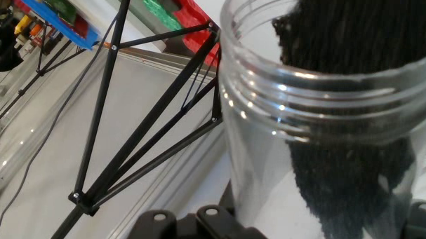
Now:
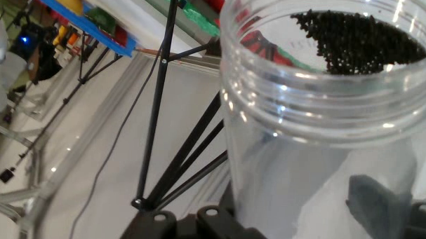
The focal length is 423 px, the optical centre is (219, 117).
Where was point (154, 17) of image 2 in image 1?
[114, 7]
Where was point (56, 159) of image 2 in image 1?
[9, 153]
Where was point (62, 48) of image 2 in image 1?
[25, 38]
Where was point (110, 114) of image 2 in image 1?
[68, 109]
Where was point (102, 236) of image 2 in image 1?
[47, 234]
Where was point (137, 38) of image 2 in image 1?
[99, 31]
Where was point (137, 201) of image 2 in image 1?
[75, 195]
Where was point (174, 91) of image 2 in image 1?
[135, 88]
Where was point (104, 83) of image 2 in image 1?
[65, 77]
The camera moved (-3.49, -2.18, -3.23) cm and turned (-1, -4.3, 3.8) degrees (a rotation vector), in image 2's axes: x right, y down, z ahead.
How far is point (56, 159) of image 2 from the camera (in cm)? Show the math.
In image 1: (9, 153)
Lens distortion: small
With the camera's turn undone = (9, 153) rotated by (1, 4.3, -3.8) degrees = (50, 157)
Shift in x = 50 - 56 = -6 px, too small to triangulate
Estimated depth ~ 326.2 cm
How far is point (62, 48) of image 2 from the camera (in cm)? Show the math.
In image 1: (25, 38)
Lens distortion: small
With the camera's turn undone = (25, 38) rotated by (1, 4.3, -3.8) degrees = (57, 45)
Shift in x = 57 - 62 = -5 px, too small to triangulate
Estimated depth ~ 384.2 cm
